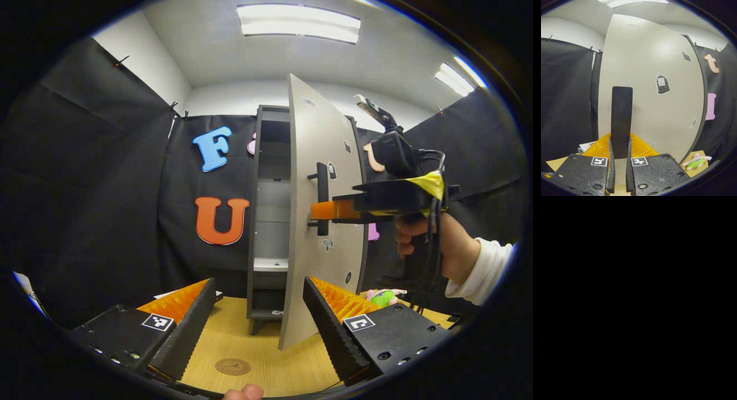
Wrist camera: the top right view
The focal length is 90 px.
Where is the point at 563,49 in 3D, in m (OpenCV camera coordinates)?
(-0.659, -0.544, 0.460)

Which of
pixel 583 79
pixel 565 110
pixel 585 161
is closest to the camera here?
pixel 585 161

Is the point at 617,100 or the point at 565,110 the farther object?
the point at 565,110

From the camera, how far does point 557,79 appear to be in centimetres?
44.7

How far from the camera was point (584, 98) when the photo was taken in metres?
0.683

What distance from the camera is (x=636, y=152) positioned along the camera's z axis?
0.079m

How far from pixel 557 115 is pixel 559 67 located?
0.466 m

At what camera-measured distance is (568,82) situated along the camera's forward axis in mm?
543

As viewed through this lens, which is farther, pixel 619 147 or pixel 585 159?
pixel 619 147

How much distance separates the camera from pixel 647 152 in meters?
0.078

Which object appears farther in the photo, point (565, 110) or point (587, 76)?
point (587, 76)

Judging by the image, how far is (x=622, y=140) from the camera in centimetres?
11.6

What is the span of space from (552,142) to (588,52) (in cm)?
106.1

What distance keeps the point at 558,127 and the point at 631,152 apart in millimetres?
674

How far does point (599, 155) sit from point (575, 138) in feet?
2.448

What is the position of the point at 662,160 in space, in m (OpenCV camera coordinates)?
(0.026, 0.063, 0.058)

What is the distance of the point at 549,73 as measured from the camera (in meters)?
0.381

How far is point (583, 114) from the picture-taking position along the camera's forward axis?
65.0 cm

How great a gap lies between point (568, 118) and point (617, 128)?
0.656 m

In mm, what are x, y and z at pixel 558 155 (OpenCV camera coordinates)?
(-585, 527, 308)

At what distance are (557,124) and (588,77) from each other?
584mm

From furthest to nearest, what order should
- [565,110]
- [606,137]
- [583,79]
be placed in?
1. [583,79]
2. [565,110]
3. [606,137]

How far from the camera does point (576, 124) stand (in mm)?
569
